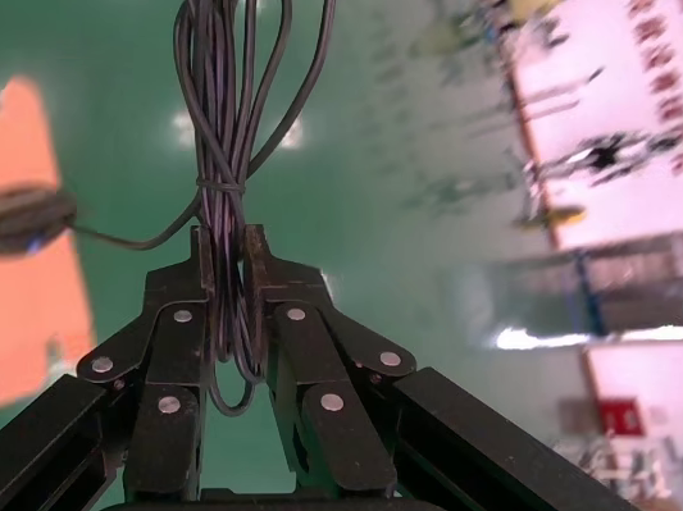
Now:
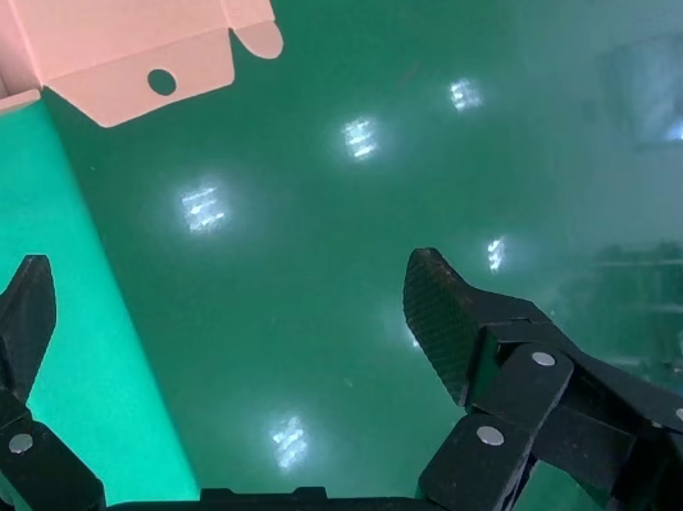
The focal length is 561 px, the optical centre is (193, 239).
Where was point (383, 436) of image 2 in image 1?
out of view
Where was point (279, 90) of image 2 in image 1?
hidden
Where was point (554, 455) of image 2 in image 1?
on the gripper
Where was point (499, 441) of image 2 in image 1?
on the gripper
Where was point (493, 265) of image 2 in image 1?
hidden
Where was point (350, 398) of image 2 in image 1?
out of view
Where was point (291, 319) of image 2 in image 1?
out of view
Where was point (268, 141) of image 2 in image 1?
hidden
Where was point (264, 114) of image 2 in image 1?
hidden
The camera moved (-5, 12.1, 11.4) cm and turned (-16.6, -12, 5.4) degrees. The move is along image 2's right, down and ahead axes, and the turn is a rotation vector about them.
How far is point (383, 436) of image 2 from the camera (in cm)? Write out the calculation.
Same point in image 1: out of view, so can't triangulate
Depth ≈ 70.0 cm
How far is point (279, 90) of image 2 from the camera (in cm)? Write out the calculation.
Same point in image 1: hidden, so can't triangulate
Depth ≈ 61.2 cm
